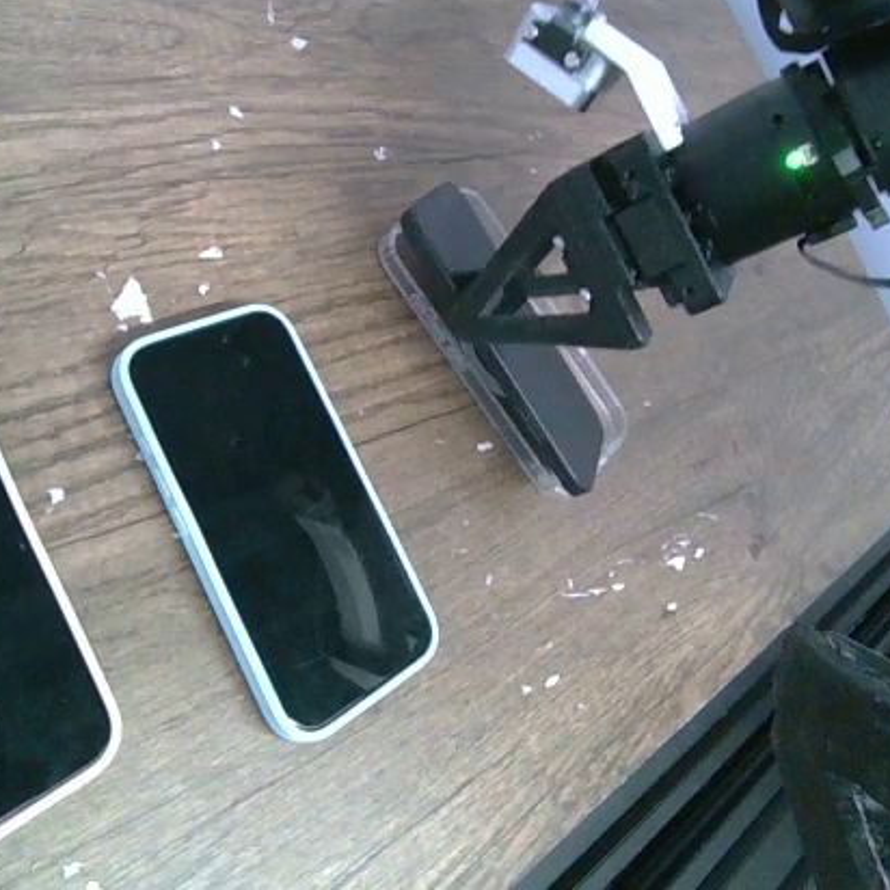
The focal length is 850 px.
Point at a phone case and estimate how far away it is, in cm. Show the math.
Position in the image: (156, 459)
Opposite edges: (186, 317), (368, 706)
Span in the image = √((368 - 186)² + (706 - 317)²) = 429 px
Actual span ≈ 15.4 cm
Depth = focal length · actual span / span in the image = 850 · 15.4 / 429 = 30.5 cm
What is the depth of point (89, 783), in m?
0.25
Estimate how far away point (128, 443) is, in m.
0.29
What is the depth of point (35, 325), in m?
0.29
